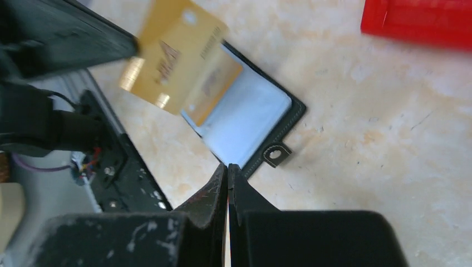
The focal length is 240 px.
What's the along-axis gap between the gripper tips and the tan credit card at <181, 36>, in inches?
3.4 inches

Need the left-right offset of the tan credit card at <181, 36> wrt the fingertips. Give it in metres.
Left 0.036 metres

